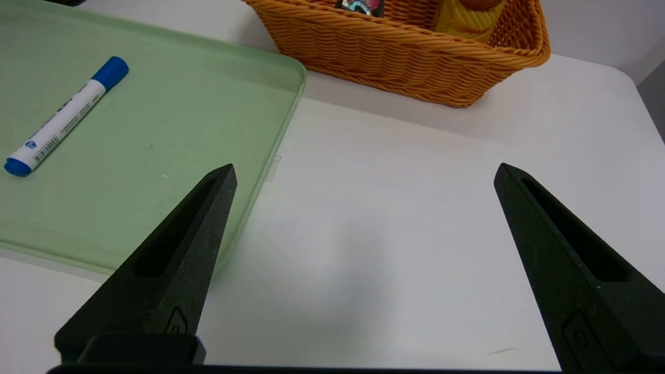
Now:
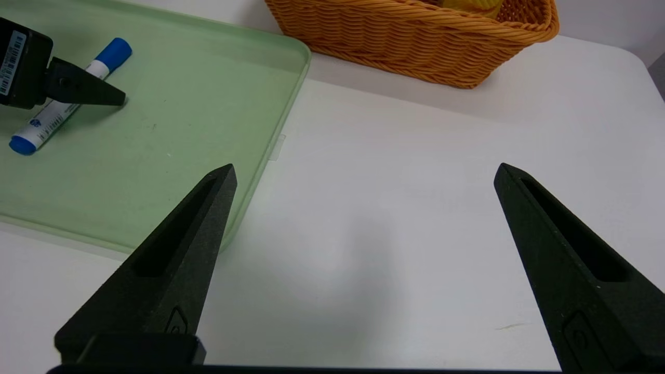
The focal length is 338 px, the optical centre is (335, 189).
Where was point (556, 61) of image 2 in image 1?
[548, 80]
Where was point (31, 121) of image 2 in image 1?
[26, 143]
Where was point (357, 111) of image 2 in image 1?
[352, 131]
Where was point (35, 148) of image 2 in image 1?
[30, 170]
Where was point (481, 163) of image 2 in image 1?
[474, 184]
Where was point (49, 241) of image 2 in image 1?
[43, 265]
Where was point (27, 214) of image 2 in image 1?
[21, 238]
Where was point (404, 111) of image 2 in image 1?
[399, 131]
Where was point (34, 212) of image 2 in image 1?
[28, 236]
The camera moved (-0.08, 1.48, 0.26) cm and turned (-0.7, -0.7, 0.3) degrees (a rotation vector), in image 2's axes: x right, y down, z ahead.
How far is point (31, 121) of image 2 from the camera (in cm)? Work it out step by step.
Same point in image 1: (26, 143)
Lens distortion: small
Without the rotation = (26, 143) rotated by (0.7, 0.7, -0.3) degrees = (33, 141)
Shift in y = 141 - 121 = 20 px
Pixels from centre = 141 - 189 = -48 px
Depth = (focal length · move down - pixels from centre · move ahead) / shift = (338 · 1.48 - (-48) · 0.26) / 20 = (500.24 - (-12.48)) / 20 = 512.72 / 20 = 25.6 cm
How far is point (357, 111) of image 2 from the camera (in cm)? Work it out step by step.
Same point in image 1: (352, 131)
Lens distortion: small
Without the rotation = (352, 131) rotated by (0.7, 0.7, -0.3) degrees = (356, 127)
Shift in y = 127 - 111 = 16 px
Pixels from centre = 127 - 189 = -62 px
Depth = (focal length · move down - pixels from centre · move ahead) / shift = (338 · 1.48 - (-62) · 0.26) / 16 = (500.24 - (-16.12)) / 16 = 516.36 / 16 = 32.3 cm
